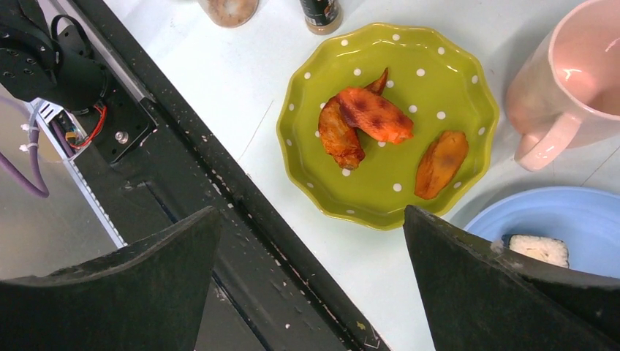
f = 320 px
(1) Are my finger tips less than 40 cm off from the blue plate near (569, 213)? (Y/N)
Solution: Y
(2) Do you need to move left to be aligned with the green plate near (438, 89)? (Y/N)
Solution: N
(3) From this vantage point, how far off is the green plate near (438, 89)? Roughly is fine. Tell me briefly.
Solution: I'd say 29 cm.
